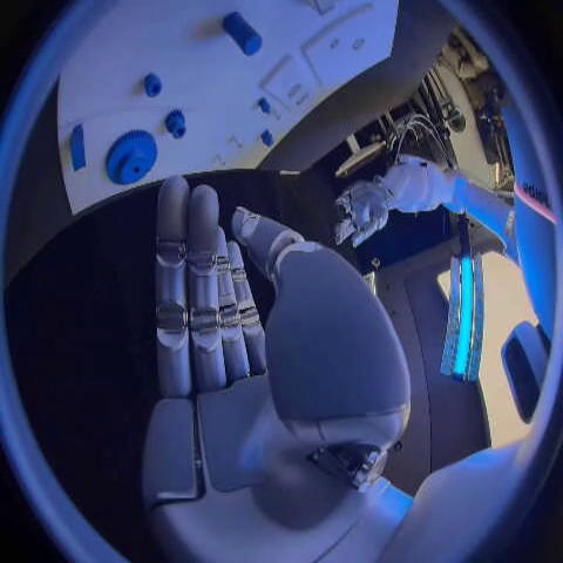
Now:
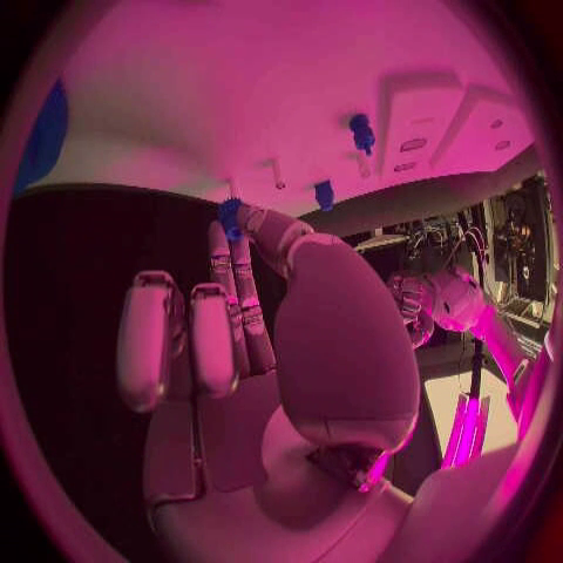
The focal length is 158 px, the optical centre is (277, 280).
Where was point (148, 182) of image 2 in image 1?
[180, 172]
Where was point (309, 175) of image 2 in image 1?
[254, 134]
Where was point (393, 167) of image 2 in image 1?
[297, 104]
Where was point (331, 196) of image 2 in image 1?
[270, 138]
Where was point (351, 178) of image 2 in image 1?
[279, 122]
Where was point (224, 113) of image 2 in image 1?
[209, 131]
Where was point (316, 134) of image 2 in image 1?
[246, 117]
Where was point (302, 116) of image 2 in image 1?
[237, 116]
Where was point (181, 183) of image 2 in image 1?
[194, 167]
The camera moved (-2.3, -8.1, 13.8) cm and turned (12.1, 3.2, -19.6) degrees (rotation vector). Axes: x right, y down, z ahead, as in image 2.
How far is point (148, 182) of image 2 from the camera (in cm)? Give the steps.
In image 1: (180, 172)
Lens distortion: too large to triangulate
Depth ≈ 8.6 cm
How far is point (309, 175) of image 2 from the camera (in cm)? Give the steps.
In image 1: (254, 134)
Lens distortion: too large to triangulate
Depth ≈ 14.1 cm
